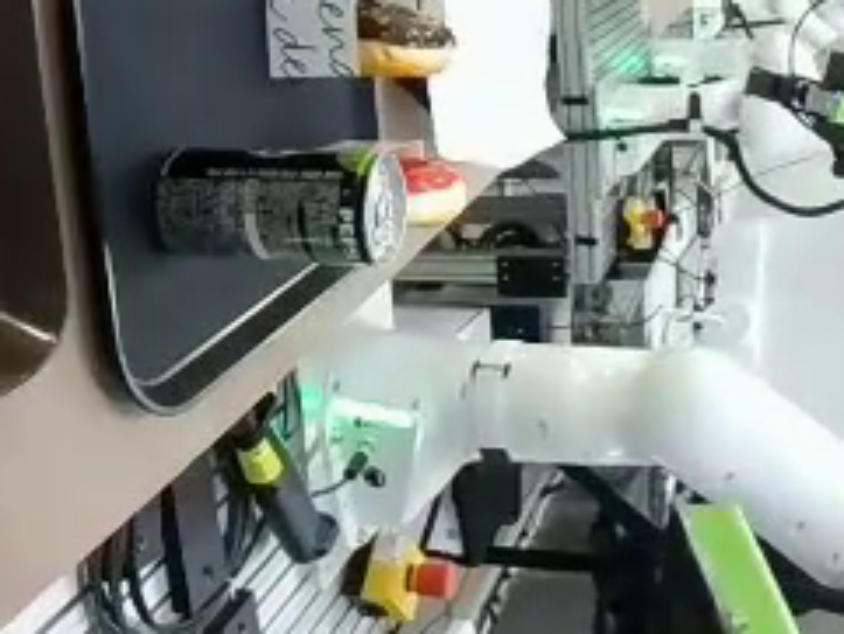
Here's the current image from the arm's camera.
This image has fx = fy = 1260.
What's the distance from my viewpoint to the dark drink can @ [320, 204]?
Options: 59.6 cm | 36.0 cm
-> 59.6 cm
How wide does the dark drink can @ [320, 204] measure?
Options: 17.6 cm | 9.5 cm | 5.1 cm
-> 5.1 cm
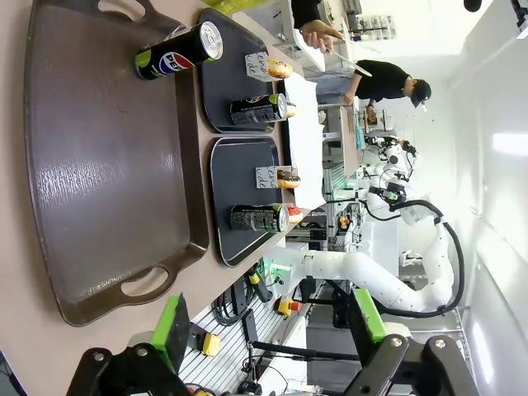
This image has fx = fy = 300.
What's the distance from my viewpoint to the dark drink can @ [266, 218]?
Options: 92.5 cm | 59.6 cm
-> 59.6 cm
